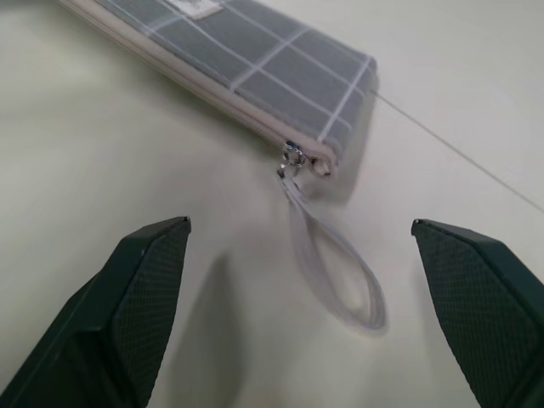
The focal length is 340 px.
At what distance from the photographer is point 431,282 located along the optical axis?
91 millimetres

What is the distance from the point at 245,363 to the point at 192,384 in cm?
1.7

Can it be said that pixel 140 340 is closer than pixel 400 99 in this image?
Yes

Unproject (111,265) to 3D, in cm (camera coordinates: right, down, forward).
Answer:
(-3.1, 1.2, 6.7)

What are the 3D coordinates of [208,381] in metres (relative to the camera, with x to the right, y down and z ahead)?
(-0.018, 0.053, 0.099)

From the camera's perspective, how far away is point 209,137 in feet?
0.503

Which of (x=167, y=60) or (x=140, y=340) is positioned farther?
(x=167, y=60)

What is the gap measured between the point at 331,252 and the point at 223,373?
59 mm

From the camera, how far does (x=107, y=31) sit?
5.89 inches

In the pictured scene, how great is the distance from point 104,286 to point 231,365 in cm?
5.7

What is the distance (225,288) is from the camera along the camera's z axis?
0.117 m

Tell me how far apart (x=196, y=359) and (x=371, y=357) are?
0.057 metres

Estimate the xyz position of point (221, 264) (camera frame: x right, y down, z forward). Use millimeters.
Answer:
(-17, 22, 122)

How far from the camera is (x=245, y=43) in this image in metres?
0.167

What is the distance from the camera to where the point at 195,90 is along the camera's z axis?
0.486 ft

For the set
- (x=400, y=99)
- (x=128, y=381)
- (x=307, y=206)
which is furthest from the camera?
(x=400, y=99)

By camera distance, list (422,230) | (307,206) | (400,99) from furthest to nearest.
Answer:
(400,99) → (307,206) → (422,230)

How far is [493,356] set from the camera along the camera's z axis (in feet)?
0.216

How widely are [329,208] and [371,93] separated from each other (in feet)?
0.357

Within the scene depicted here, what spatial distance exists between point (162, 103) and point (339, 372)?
0.135 m

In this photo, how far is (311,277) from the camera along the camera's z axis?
0.125m

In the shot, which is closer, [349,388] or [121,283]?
[121,283]

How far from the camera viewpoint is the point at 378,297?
12.3 cm
